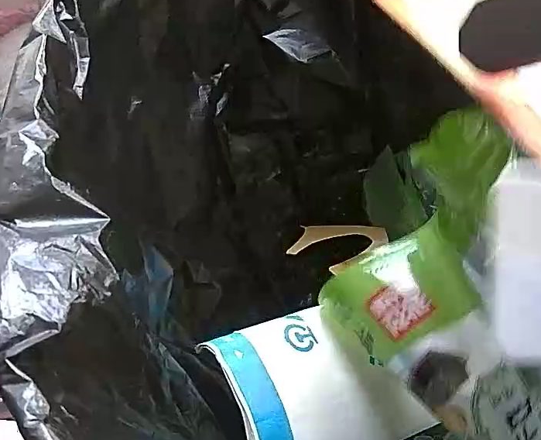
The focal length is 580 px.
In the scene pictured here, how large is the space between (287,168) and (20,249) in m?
0.18

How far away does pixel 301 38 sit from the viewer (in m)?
0.25

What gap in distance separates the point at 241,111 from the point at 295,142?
0.03 meters

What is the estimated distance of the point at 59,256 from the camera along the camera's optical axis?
0.11 meters

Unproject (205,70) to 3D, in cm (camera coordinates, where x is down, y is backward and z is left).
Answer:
(-6.5, -24.4, 2.8)

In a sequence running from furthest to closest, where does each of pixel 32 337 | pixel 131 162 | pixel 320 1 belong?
pixel 320 1
pixel 131 162
pixel 32 337

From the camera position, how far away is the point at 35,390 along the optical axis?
0.288 ft

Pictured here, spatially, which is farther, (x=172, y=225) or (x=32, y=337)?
(x=172, y=225)

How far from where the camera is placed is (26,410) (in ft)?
0.27

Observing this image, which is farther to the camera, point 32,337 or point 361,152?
point 361,152

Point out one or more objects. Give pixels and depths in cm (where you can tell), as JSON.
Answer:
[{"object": "black trash bag", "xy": [169, 132], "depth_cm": 22.7}, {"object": "white-and-blue paper pack", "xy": [309, 411]}, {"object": "small tan scrap", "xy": [340, 232]}]

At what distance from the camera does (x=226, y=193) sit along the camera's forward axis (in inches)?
10.32

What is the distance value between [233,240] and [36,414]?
18.3 centimetres

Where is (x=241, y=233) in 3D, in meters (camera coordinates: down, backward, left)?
(0.006, -0.270, 0.013)

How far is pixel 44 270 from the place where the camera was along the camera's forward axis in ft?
0.35

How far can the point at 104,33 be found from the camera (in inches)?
7.39

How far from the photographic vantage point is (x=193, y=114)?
24.1cm

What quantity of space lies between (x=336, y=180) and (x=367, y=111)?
0.127 feet
